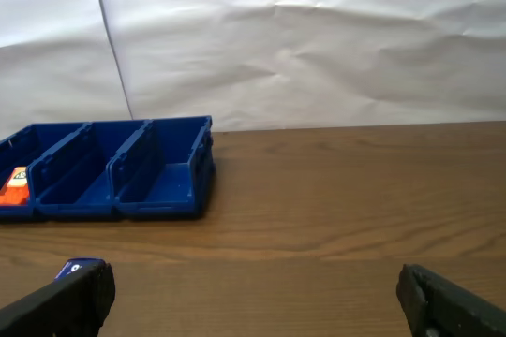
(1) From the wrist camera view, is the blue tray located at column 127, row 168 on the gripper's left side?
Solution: yes
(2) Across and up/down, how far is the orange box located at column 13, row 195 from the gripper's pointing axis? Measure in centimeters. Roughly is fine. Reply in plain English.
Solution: It's 32 cm to the left and 14 cm down in the gripper's frame.
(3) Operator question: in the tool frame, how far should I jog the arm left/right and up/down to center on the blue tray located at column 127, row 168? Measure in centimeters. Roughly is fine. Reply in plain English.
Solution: The in-plane displacement from the gripper axis to the blue tray located at column 127, row 168 amounts to 17 cm to the left and 10 cm down.
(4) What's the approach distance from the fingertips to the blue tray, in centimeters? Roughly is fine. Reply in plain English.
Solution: Still 26 cm.
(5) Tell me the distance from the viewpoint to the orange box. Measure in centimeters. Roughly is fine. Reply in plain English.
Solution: About 39 cm.
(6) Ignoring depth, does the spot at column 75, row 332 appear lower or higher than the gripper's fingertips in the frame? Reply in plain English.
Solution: The spot at column 75, row 332 is lower in the frame.
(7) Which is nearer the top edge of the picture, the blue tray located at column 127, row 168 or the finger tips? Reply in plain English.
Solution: The blue tray located at column 127, row 168 is nearer the top of the picture than the finger tips.
